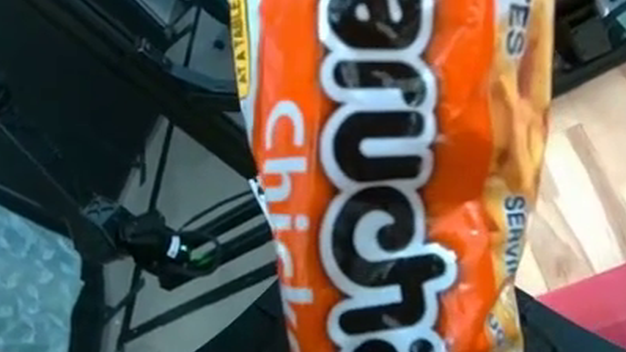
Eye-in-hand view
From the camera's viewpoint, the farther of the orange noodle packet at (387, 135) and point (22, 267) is point (22, 267).
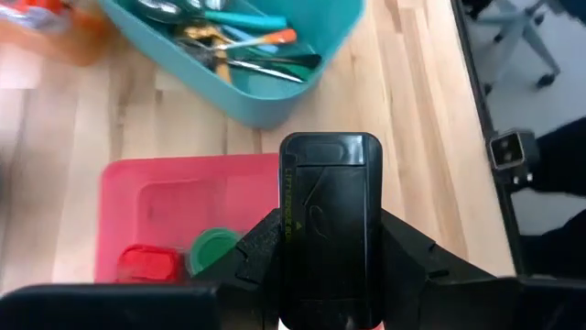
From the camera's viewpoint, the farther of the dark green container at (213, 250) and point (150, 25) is point (150, 25).
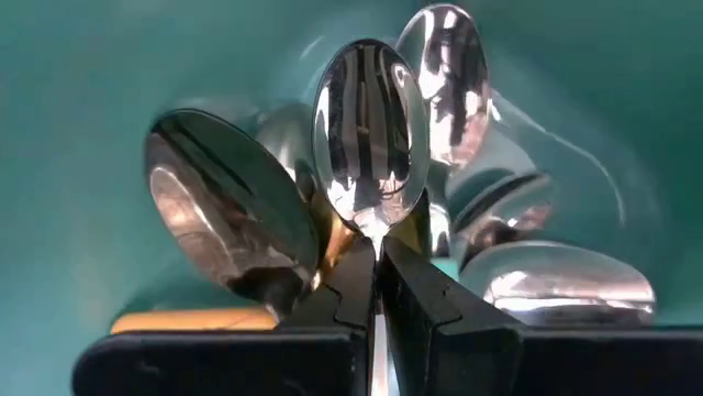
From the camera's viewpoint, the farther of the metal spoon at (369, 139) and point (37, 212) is point (37, 212).
